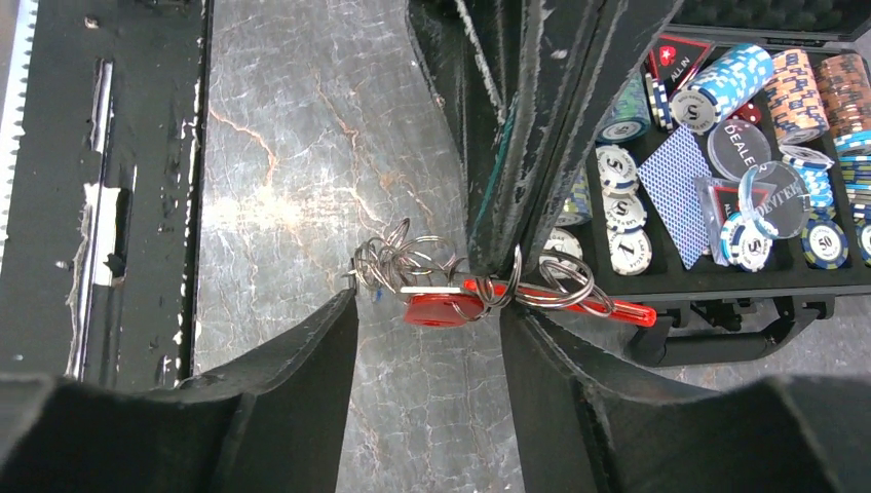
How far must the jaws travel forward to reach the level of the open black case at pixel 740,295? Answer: 0.088 m more.
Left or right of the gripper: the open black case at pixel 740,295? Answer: From what I can see, right.
